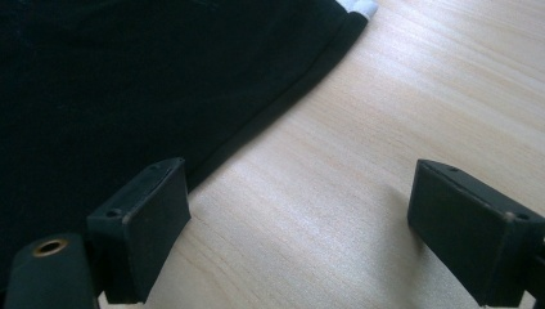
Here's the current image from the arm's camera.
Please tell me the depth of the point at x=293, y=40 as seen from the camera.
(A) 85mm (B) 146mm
(B)
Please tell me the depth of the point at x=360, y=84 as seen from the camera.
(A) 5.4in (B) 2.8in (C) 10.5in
(A)
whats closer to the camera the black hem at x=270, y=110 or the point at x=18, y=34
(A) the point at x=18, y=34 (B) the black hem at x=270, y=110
(B)
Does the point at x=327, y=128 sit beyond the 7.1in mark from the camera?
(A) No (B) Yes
(A)
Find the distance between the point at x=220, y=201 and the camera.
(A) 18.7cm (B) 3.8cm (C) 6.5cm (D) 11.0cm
(D)
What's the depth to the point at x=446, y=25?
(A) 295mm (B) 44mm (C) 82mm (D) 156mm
(D)
